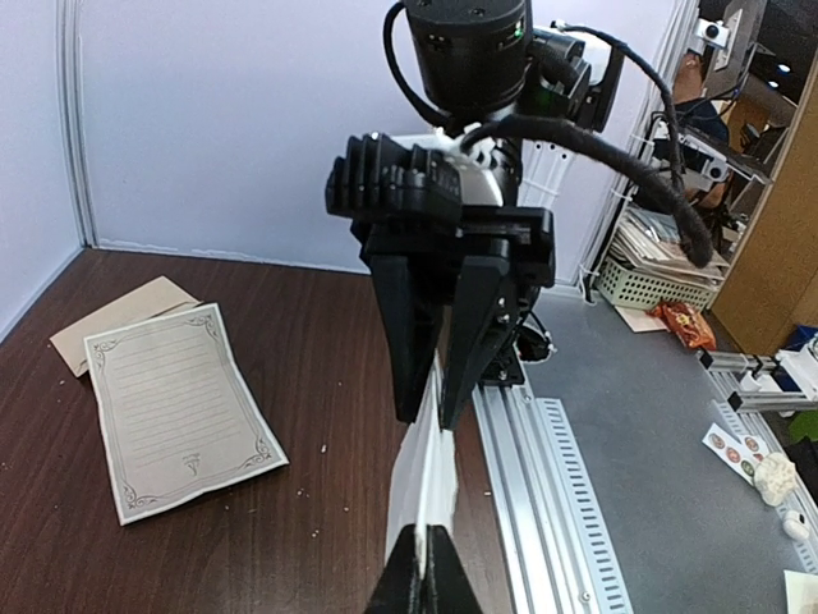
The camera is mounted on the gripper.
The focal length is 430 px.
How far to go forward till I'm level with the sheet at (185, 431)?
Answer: 26.1cm
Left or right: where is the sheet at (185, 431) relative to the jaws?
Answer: Left
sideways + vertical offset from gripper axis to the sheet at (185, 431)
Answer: Left 26.0cm, down 19.4cm
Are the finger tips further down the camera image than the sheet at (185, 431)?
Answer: Yes
